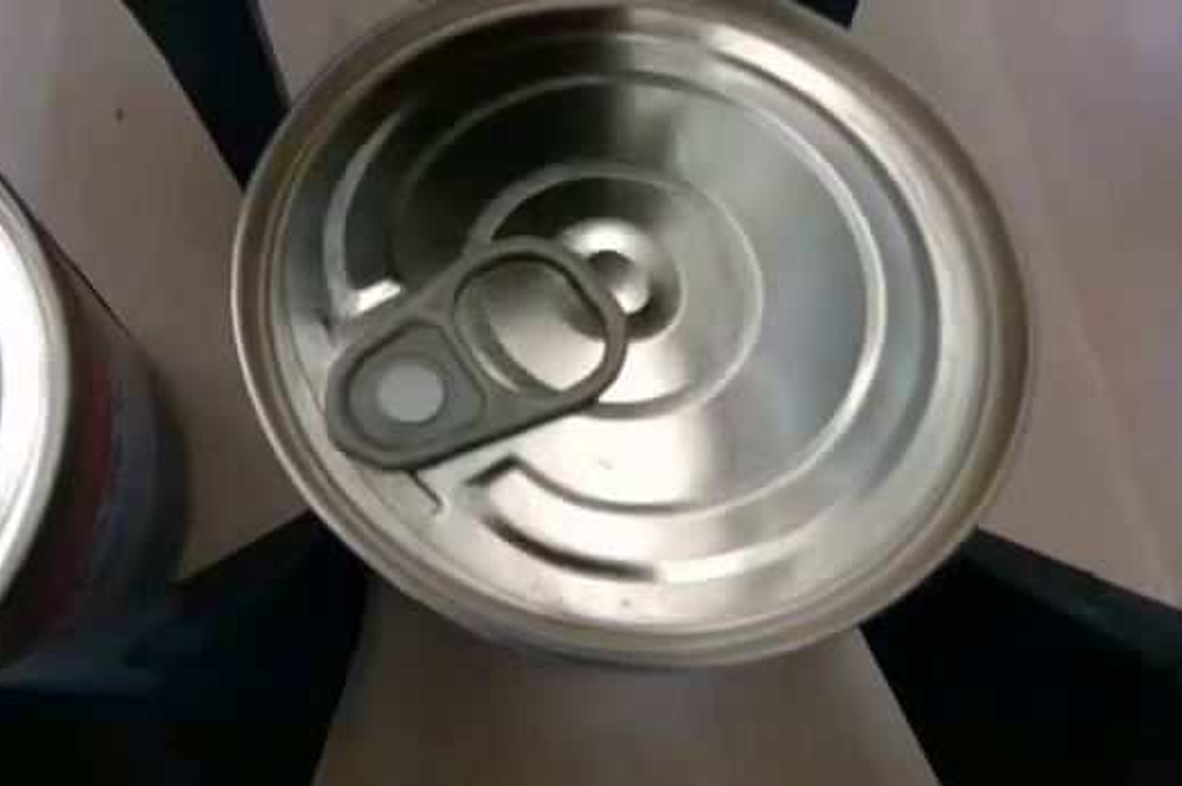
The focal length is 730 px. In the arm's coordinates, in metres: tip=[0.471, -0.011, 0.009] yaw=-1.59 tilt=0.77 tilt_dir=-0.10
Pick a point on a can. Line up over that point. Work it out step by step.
Can: pixel (690, 520)
Where the gripper would land: (592, 531)
Offset right in the picture ≈ 0.005 m
Offset up in the picture ≈ -0.007 m
Picture right, in the arm's axes = (cos(yaw), sin(yaw)) = (cos(-1.59), sin(-1.59)) = (-0.019, -1.000)
Picture up, in the arm's axes = (-sin(yaw), cos(yaw)) = (1.000, -0.019)
Move = offset right × picture right + offset up × picture up = 0.005 × (-0.019, -1.000) + (-0.007) × (1.000, -0.019) = (-0.007, -0.005) m
Goal = tip + move = (0.471, -0.011) + (-0.007, -0.005) = (0.464, -0.016) m
Distance to move = √((-0.007)² + (-0.005)²) = 0.009 m
Lined up already (within 0.02 m)? 0.009 < 0.02, so yes
